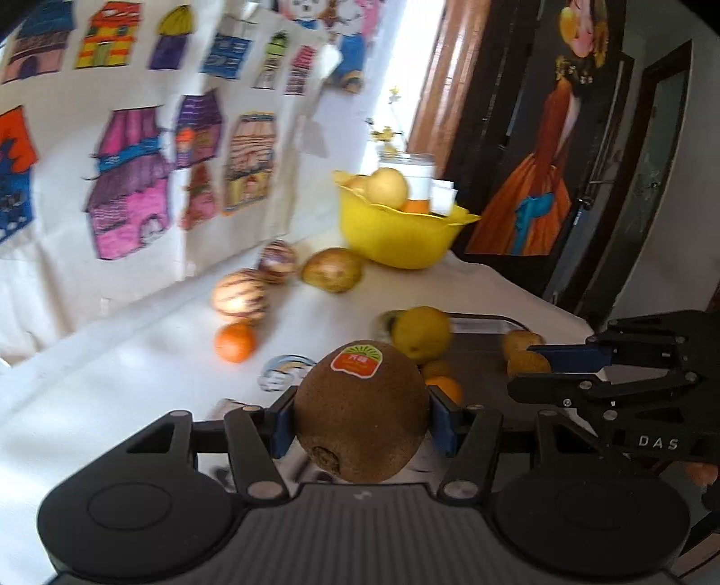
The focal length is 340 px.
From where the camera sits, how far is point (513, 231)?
973mm

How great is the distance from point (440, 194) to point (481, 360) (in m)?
0.278

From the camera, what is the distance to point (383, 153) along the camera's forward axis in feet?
1.369

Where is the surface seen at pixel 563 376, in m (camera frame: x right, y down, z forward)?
(0.109, 0.035, 0.157)

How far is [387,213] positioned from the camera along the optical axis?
0.396 m

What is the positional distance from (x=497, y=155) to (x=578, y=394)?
77.7 centimetres

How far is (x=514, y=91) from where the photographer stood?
2.083 ft

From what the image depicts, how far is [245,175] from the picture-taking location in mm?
303

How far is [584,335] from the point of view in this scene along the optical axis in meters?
0.466

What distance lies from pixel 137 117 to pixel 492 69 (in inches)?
28.88

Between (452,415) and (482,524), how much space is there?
0.197 ft

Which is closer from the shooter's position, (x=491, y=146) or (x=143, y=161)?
(x=143, y=161)

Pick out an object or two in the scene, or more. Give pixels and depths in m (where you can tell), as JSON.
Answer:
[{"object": "pale pear", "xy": [387, 189], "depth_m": 0.377}, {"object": "kiwi", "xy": [362, 412], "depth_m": 0.111}, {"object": "orange fruit", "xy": [415, 206]}]

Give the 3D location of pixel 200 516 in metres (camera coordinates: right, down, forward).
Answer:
(-0.030, 0.037, 0.047)

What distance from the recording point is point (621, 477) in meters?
0.051

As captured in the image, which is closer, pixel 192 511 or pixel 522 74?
pixel 192 511

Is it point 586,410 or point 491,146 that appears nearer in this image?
point 586,410

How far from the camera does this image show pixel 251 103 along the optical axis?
26.0cm
